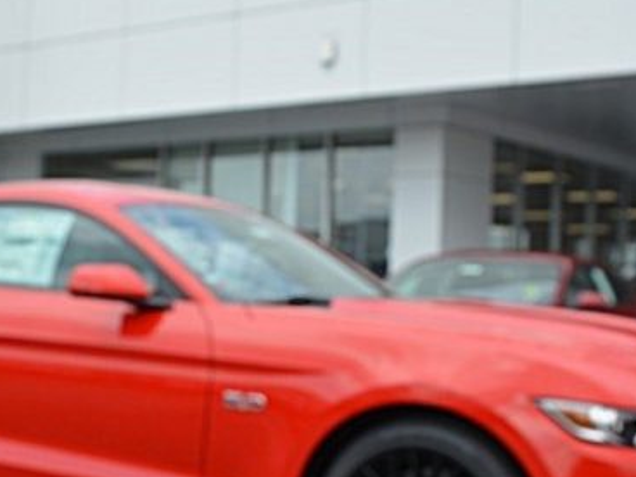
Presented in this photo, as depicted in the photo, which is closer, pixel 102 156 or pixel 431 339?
pixel 431 339

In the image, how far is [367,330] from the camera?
3.99m

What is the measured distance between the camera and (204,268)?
444cm

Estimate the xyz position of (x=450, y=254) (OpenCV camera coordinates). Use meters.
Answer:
(1.10, 0.14, 10.50)

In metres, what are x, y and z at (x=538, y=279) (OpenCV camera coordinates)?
(1.72, 0.32, 9.87)

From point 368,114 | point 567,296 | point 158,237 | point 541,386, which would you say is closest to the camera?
point 541,386

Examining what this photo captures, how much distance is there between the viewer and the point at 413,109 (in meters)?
15.8

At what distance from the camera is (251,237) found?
483 centimetres

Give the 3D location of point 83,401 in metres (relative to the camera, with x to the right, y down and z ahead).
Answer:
(-0.80, 0.56, 4.24)

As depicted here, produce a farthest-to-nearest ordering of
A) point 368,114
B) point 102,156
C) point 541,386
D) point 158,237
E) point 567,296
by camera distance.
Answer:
point 102,156 → point 368,114 → point 567,296 → point 158,237 → point 541,386

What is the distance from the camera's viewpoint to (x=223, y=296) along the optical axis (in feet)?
14.1

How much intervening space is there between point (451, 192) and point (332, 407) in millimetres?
12300

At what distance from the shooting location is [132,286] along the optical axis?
4.11 m

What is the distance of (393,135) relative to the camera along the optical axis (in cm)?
1653

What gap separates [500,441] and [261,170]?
14.3 metres

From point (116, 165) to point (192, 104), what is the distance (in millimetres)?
3758

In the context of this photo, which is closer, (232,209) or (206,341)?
(206,341)

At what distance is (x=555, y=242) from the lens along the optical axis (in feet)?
60.5

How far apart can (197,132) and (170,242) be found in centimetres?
1386

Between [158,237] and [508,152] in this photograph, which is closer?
[158,237]

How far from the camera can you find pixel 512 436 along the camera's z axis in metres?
3.66

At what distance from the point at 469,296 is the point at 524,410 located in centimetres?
616

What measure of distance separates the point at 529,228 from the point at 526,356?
46.9ft
